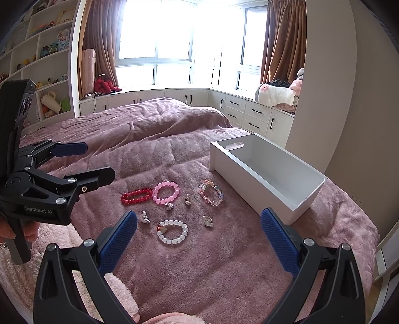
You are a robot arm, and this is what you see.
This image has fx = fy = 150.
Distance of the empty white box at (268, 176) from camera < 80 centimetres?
yes
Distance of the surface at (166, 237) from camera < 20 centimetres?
no
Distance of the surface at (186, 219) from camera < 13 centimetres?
no
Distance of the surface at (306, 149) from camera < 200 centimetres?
yes
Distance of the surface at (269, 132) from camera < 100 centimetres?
no
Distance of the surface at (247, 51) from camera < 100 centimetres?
no
